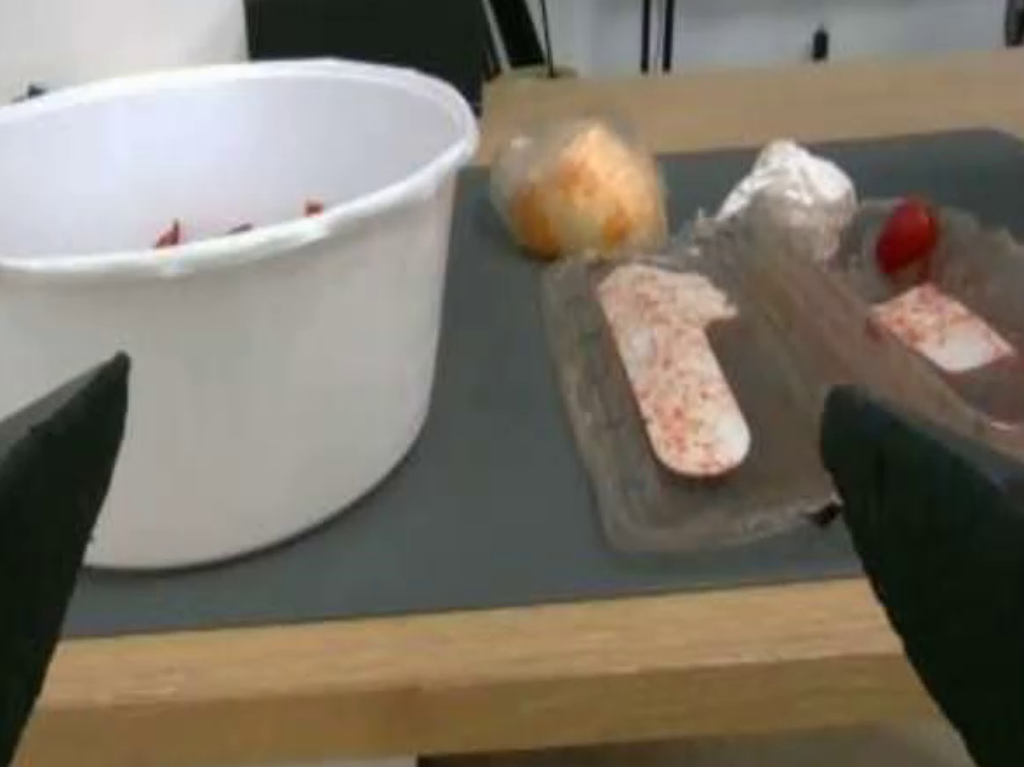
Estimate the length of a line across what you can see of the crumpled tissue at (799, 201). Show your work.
Actual size ≈ 6.0 cm
Opposite edges: (744, 175), (848, 224)
Size in pixels = √((848 - 744)² + (224 - 175)²) = 115 px
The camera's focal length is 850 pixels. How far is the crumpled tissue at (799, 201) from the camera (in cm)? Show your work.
Depth = focal length × actual size / size in pixels = 850 × 6.0 / 115 = 44.3 cm
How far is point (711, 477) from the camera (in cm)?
31.4
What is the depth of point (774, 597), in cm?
26.5
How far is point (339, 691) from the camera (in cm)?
25.1
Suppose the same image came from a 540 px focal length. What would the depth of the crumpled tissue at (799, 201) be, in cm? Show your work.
Depth = focal length × actual size / size in pixels = 540 × 6.0 / 115 = 28.2 cm
